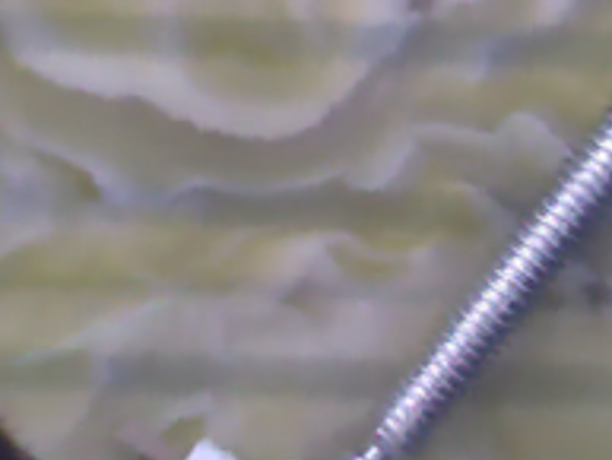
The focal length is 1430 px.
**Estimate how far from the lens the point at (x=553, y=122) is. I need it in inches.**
Around 13.2 inches

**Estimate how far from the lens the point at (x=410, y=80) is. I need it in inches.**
Around 13.2 inches

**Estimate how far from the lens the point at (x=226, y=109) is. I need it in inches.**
Around 13.2 inches

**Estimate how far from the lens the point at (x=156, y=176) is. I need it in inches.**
Around 13.2 inches

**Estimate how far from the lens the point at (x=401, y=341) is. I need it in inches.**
Around 13.2 inches

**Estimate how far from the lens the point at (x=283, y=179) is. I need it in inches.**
Around 13.2 inches

